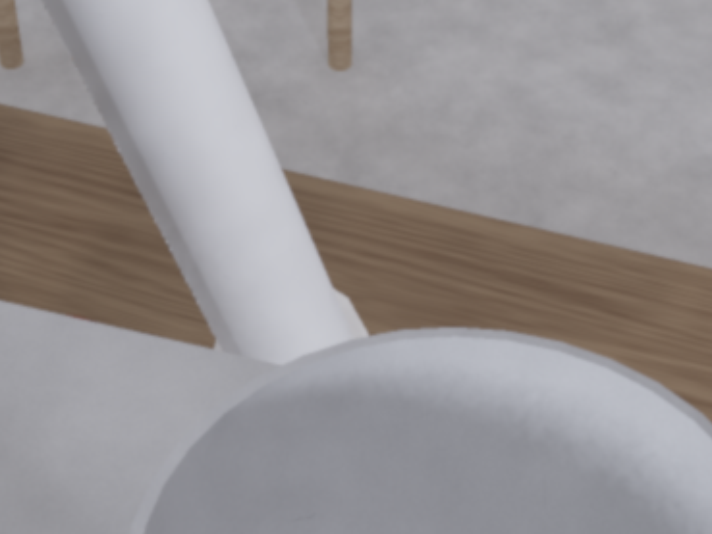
In three-dimensional space, how far apart are the point at (54, 492) and the point at (215, 469)?

~0.06 m.

Checking: how far is the point at (300, 155) from the point at (388, 309)?

~1.18 m.

Which is at less depth: the point at (556, 332) or the point at (54, 492)?

The point at (54, 492).

Let me know whether the point at (388, 309) is farther from the camera than 0.51 m.

Yes.

Given 2 m, is the point at (300, 155) nearer the camera than that?

No.

